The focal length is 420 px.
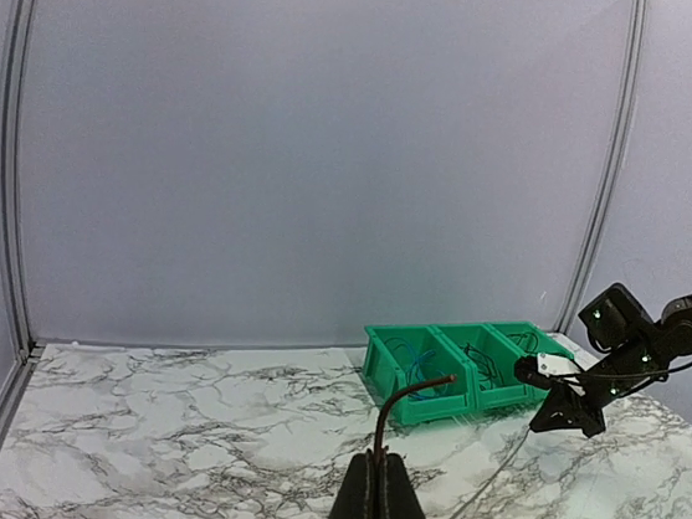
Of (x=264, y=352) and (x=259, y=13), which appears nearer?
(x=259, y=13)

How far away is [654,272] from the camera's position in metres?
0.760

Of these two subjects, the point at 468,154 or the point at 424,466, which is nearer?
the point at 424,466

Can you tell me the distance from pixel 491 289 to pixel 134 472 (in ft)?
2.460

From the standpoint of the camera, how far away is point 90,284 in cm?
59.2

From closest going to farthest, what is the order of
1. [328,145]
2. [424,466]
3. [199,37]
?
[424,466], [199,37], [328,145]

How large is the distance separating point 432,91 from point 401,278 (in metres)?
0.345

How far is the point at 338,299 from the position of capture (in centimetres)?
74.9

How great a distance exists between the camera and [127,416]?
471mm

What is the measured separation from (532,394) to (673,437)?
0.314 m

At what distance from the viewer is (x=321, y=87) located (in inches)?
23.98

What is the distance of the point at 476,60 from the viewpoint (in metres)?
0.671

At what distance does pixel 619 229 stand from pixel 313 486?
2.888ft

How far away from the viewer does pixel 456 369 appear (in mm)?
605

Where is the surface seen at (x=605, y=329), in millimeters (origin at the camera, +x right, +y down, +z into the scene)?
(312, 87, 435)

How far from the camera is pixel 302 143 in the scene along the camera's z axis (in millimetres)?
632

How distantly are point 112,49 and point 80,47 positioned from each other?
0.051 metres

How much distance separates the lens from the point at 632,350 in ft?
1.355

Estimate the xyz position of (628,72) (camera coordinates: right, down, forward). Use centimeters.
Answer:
(68.0, -45.7, 78.8)

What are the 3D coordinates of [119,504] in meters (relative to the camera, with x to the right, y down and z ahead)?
(-0.240, 0.254, 0.345)

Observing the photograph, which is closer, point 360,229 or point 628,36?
point 360,229

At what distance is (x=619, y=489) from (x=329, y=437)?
1.377 ft

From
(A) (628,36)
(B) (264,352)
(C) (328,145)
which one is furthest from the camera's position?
(A) (628,36)
